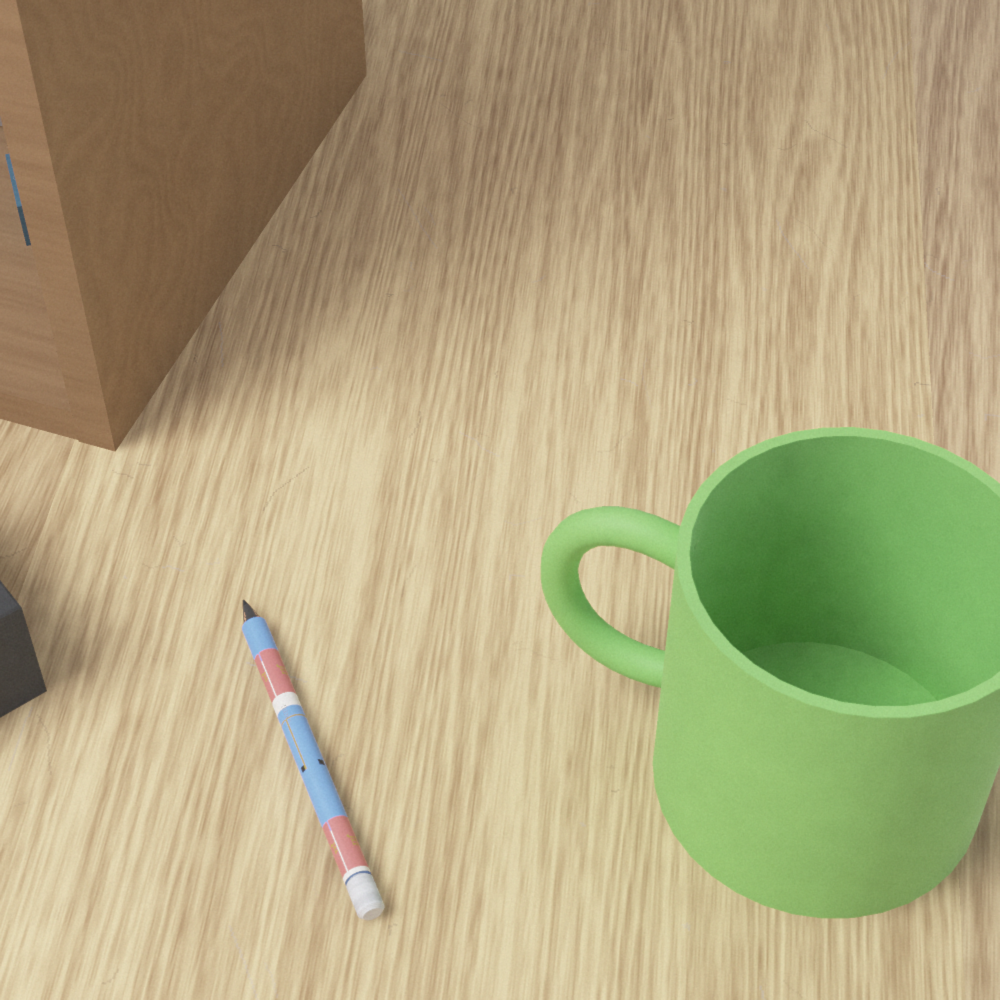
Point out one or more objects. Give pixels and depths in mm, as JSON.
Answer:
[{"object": "pen", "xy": [312, 767], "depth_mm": 492}]

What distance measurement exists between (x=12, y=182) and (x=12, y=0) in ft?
0.540

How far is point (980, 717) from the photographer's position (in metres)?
0.416

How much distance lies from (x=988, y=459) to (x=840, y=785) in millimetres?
181

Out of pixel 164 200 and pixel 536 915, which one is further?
pixel 164 200

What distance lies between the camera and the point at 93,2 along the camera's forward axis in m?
0.492

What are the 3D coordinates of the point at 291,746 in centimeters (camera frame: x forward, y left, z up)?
(49.9, 5.5, -6.5)

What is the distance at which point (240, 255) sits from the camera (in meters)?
0.630

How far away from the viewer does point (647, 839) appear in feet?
1.594

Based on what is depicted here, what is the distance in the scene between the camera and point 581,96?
0.693m

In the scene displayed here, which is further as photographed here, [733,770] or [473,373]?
[473,373]

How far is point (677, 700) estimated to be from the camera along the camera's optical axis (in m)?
0.453

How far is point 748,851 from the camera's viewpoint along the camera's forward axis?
1.509 feet

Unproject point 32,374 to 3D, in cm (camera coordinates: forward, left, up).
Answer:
(57.9, 14.3, 3.8)

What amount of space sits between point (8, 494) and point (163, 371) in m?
0.064

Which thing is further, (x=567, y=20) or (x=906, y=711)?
(x=567, y=20)

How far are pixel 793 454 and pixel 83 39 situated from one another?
8.36 inches

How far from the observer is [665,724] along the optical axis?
470 millimetres
